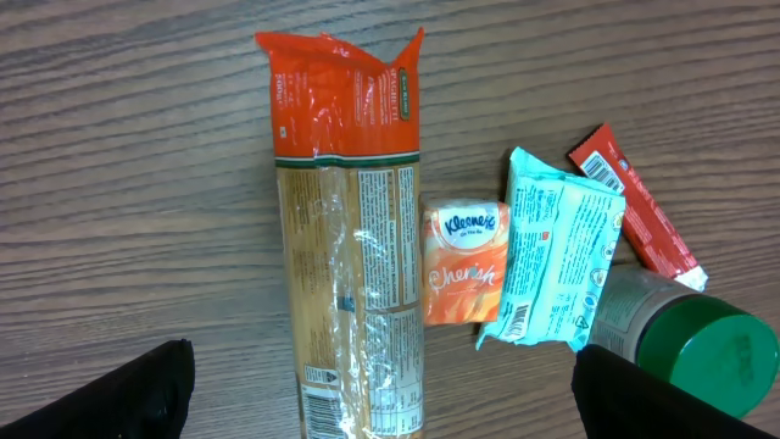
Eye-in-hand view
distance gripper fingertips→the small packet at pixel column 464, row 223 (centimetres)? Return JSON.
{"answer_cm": 14}
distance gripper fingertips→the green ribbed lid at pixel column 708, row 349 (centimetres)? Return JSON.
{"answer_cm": 20}
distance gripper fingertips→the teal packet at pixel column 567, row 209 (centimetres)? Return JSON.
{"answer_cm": 18}
